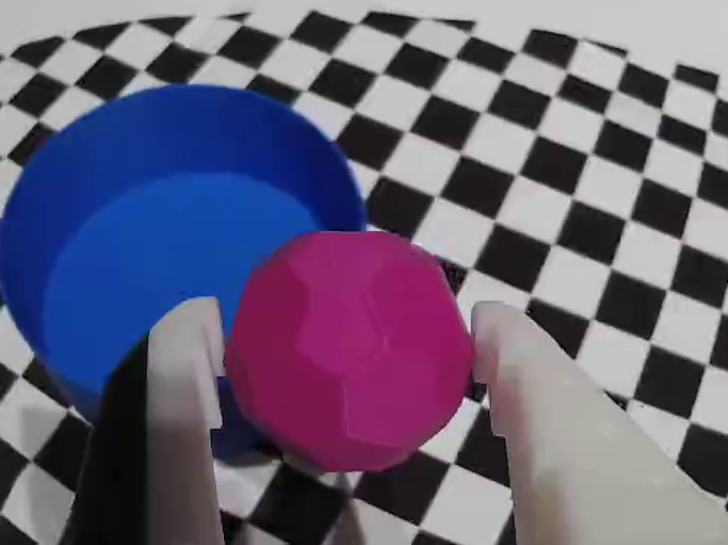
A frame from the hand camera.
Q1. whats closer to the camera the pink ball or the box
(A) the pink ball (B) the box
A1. A

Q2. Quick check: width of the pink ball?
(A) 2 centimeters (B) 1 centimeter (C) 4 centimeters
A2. C

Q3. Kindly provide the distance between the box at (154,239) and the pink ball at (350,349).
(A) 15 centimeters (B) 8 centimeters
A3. A

